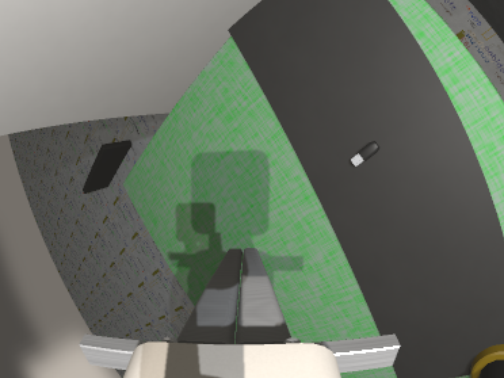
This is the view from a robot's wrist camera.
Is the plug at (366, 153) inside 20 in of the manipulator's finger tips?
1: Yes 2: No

1

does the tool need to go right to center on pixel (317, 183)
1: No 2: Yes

2

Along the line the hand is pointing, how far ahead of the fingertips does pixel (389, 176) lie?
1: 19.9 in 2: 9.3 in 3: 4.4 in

2

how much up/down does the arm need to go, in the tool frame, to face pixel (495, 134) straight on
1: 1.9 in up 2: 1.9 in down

1

